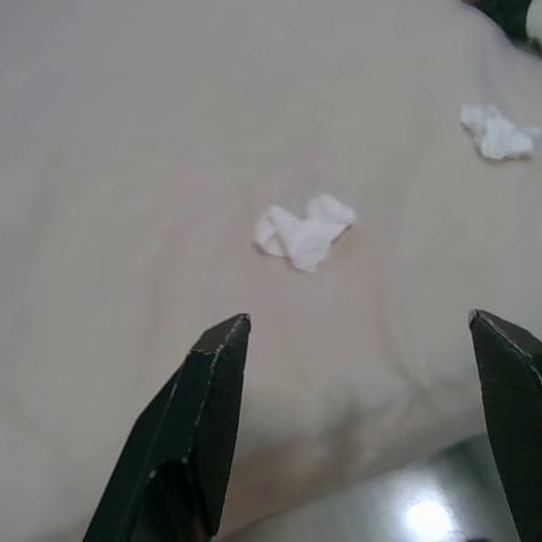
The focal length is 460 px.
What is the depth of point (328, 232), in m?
0.322
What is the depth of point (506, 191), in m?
0.327
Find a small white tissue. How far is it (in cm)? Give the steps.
Pixel: (283, 236)
Opposite edges: (278, 255), (328, 194)
Size in the image = √((328 − 278)² + (255 − 194)²) = 79 px
Real size ≈ 6.0 cm
Depth = focal length × real size / size in the image = 460 × 6.0 / 79 = 34.9 cm
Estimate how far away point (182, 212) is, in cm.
36.0
